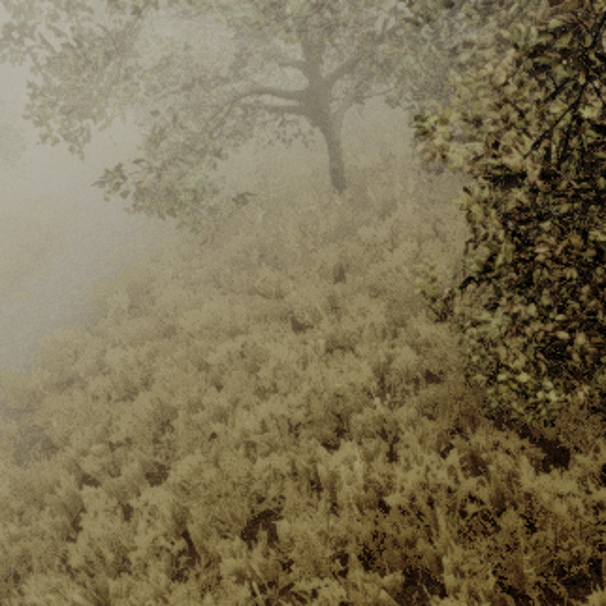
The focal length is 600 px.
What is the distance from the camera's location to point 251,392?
665 cm

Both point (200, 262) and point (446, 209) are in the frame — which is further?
point (200, 262)

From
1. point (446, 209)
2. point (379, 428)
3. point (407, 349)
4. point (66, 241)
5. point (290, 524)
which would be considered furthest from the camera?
point (66, 241)

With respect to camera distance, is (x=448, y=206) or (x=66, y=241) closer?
(x=448, y=206)

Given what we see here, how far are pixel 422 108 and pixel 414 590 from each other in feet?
23.7

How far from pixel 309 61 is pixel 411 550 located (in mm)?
8519

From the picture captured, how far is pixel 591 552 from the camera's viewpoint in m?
4.54

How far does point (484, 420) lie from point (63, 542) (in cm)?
408

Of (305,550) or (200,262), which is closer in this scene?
(305,550)

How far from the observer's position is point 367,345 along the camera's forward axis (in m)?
7.11

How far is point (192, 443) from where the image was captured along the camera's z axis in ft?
21.1

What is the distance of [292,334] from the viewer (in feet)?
25.1

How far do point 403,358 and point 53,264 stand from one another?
1105 cm

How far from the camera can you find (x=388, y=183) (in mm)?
11364

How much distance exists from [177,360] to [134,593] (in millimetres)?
3765

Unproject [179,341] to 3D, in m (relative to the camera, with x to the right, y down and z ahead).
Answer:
(-1.80, 0.53, 8.74)

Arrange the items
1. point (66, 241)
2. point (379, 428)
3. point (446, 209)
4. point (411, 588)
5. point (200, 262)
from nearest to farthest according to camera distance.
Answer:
point (411, 588) < point (379, 428) < point (446, 209) < point (200, 262) < point (66, 241)

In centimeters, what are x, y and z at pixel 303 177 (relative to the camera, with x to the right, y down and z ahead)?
(0, -304, 1424)

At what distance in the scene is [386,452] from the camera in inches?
234

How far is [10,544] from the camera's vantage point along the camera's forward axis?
6.00 meters

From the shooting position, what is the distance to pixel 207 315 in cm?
853

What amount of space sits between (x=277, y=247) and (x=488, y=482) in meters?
6.01

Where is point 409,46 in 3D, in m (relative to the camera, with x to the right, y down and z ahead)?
(1.56, -3.82, 8.70)
